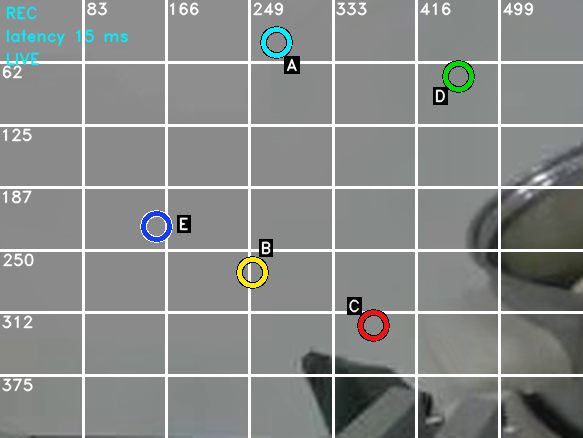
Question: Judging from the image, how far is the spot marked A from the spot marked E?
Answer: 18.7 cm.

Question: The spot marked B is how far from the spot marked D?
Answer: 23.6 cm.

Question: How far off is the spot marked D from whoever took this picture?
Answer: 69.8 cm.

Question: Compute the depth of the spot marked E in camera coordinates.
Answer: 68.8 cm.

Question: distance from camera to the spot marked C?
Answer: 72.1 cm.

